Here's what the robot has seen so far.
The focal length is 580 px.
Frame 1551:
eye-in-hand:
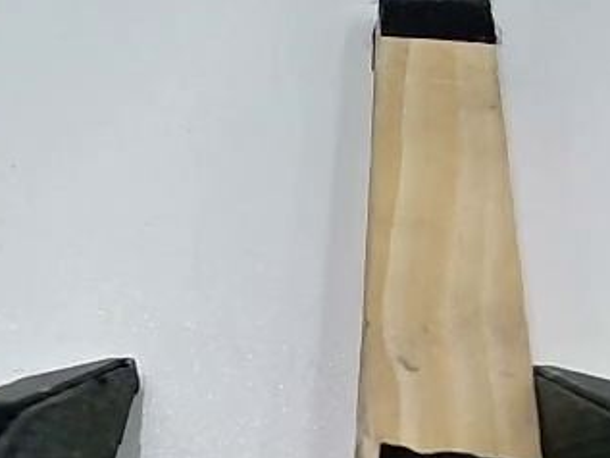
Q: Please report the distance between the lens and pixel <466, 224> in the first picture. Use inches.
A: 4
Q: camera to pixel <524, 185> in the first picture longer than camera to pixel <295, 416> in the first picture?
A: Yep.
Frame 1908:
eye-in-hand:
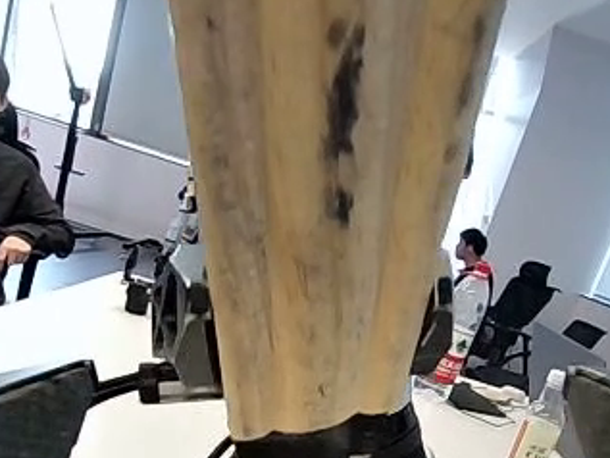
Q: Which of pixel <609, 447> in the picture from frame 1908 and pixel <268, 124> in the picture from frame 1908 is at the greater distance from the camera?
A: pixel <268, 124> in the picture from frame 1908
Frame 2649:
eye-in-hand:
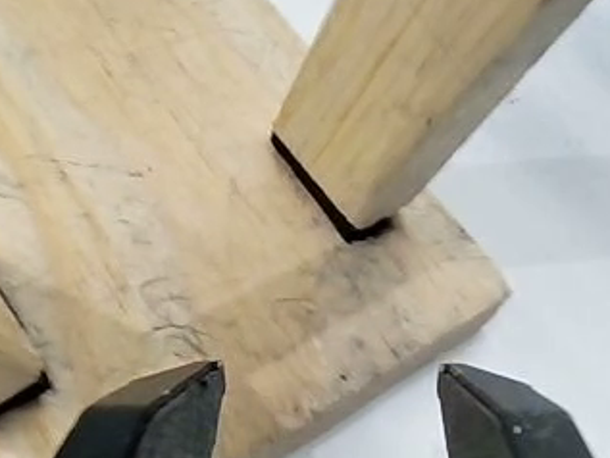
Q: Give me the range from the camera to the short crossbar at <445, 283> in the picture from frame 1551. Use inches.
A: 4
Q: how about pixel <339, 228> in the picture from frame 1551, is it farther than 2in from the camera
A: Yep.
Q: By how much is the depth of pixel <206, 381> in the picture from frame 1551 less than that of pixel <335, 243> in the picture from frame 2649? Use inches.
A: 2
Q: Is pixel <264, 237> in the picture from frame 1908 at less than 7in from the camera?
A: Yep.
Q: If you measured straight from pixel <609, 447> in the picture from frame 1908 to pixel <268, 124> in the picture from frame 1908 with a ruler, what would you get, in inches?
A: 3
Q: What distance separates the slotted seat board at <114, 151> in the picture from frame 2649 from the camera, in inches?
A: 6
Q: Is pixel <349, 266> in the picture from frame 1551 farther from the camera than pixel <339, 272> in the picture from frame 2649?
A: Nope.
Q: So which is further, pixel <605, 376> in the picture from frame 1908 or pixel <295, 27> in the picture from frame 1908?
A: pixel <295, 27> in the picture from frame 1908
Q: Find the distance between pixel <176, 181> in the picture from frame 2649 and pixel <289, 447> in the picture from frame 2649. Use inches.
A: 3
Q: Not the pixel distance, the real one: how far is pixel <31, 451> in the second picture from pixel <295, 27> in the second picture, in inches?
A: 3
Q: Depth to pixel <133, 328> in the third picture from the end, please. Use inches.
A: 4
